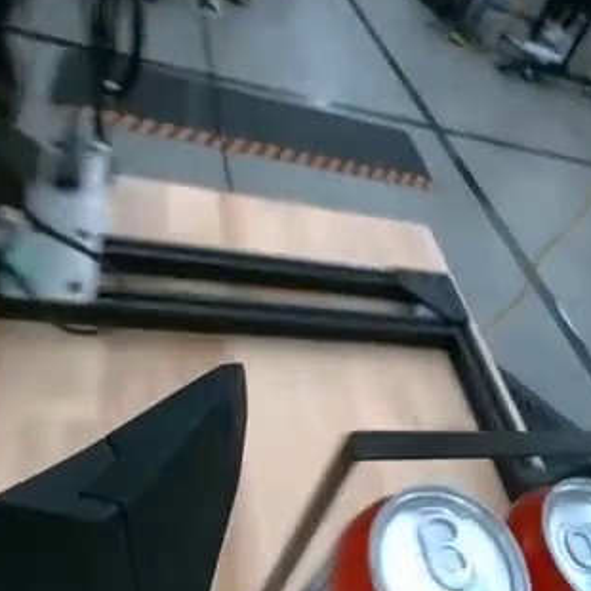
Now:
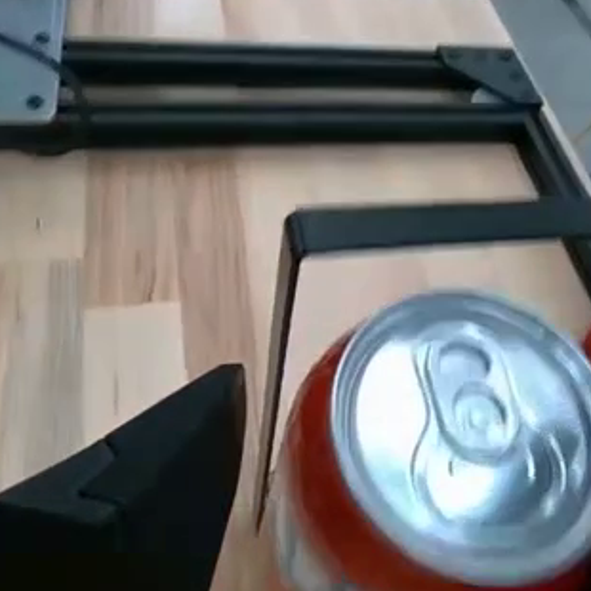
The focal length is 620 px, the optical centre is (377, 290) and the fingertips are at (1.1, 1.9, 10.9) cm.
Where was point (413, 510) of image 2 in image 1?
out of view
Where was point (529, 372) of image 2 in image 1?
[477, 539]
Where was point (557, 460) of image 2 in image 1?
out of view
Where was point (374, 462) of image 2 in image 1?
[394, 587]
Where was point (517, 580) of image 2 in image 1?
out of view
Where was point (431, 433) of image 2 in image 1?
[425, 572]
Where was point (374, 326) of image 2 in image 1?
[392, 503]
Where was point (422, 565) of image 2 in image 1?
out of view
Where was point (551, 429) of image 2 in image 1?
[491, 576]
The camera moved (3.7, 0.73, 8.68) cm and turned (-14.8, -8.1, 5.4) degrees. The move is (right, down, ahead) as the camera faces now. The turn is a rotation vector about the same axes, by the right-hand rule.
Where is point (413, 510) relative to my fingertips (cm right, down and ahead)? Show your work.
Same point in image 1: out of view, so can't triangulate
Depth by eye ≈ 9.8 cm
Right of the camera = (x − centre x) × depth ÷ focal length = (413 − 377) × 9.8 ÷ 620 = 0.6 cm
Down from the camera = (y − centre y) × depth ÷ focal length = (510 − 290) × 9.8 ÷ 620 = 3.5 cm
Offset = (right, down, depth) − fingertips = (0.6, 3.5, 9.8) − (1.1, 1.9, 10.9) = (-0.5, 1.6, -1.1) cm
Would the fingertips close on that exact spot? maybe
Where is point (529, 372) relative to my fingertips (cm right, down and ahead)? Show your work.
Same point in image 1: (477, 539)
Lens distortion: small
Corrected for the turn = (477, 539) rotated by (14.8, 8.1, -5.4) degrees = (576, 358)
Disparity in x = 576 − 529 = 47 px
Pixels from centre = 576 − 377 = 199 px
Depth = (focal length × move right − pixels from centre × move ahead) ÷ disparity = (620 × 3.7 − 199 × 8.68) ÷ 47 = (2294 − 1727.32) ÷ 47 = 566.68 ÷ 47 = 12.1 cm
Right of the camera = (x − centre x) × depth ÷ focal length = (529 − 377) × 12.1 ÷ 620 = 3.0 cm
Down from the camera = (y − centre y) × depth ÷ focal length = (372 − 290) × 12.1 ÷ 620 = 1.6 cm
Offset = (right, down, depth) − fingertips = (3.0, 1.6, 12.1) − (1.1, 1.9, 10.9) = (1.9, -0.3, 1.2) cm
Would the fingertips close on that exact spot? maybe
